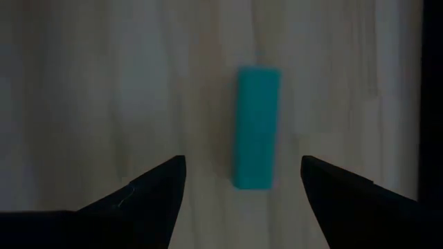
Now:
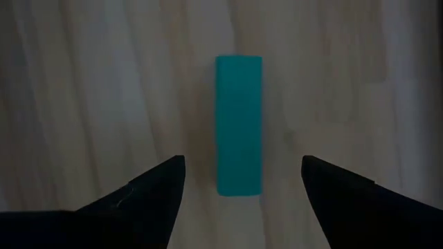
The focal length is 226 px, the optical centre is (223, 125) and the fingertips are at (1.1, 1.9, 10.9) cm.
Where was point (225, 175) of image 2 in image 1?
[243, 170]
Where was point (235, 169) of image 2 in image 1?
[251, 165]
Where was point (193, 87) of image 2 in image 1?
[216, 90]
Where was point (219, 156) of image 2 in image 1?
[238, 154]
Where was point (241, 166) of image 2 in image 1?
[257, 163]
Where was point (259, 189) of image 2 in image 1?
[270, 183]
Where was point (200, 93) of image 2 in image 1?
[222, 96]
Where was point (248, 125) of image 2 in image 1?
[264, 128]
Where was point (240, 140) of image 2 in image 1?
[257, 140]
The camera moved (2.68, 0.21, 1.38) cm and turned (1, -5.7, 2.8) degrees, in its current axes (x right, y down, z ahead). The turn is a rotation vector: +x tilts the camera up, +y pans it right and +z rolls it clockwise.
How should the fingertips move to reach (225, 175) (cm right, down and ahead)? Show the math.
Match in image 1: (243, 170)
Lens distortion: small
With the camera's turn undone = (243, 170) rotated by (-1, 5.7, -2.8) degrees = (268, 173)
Shift in x = 268 - 225 = 43 px
Pixels from centre = 268 - 223 = 45 px
Depth = (focal length * move right - pixels from centre * move ahead) / shift = (226 * 2.68 - 45 * 1.38) / 43 = (605.68 - 62.1) / 43 = 543.58 / 43 = 12.6 cm
Right of the camera = (x - centre x) * depth / focal length = (225 - 223) * 12.6 / 226 = 0.1 cm
Down from the camera = (y - centre y) * depth / focal length = (175 - 125) * 12.6 / 226 = 2.8 cm
Offset = (right, down, depth) - fingertips = (0.1, 2.8, 12.6) - (1.1, 1.9, 10.9) = (-1.0, 0.9, 1.7) cm
If I closed now, would that point be between the fingertips? maybe
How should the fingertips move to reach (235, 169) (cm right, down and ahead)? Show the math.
Match in image 1: (251, 165)
Lens distortion: small
With the camera's turn undone = (251, 165) rotated by (-1, 5.7, -2.8) degrees = (276, 168)
Shift in x = 276 - 235 = 41 px
Pixels from centre = 276 - 223 = 53 px
Depth = (focal length * move right - pixels from centre * move ahead) / shift = (226 * 2.68 - 53 * 1.38) / 41 = (605.68 - 73.14) / 41 = 532.54 / 41 = 13.0 cm
Right of the camera = (x - centre x) * depth / focal length = (235 - 223) * 13.0 / 226 = 0.7 cm
Down from the camera = (y - centre y) * depth / focal length = (169 - 125) * 13.0 / 226 = 2.5 cm
Offset = (right, down, depth) - fingertips = (0.7, 2.5, 13.0) - (1.1, 1.9, 10.9) = (-0.4, 0.6, 2.1) cm
If I closed now, would that point be between the fingertips? no
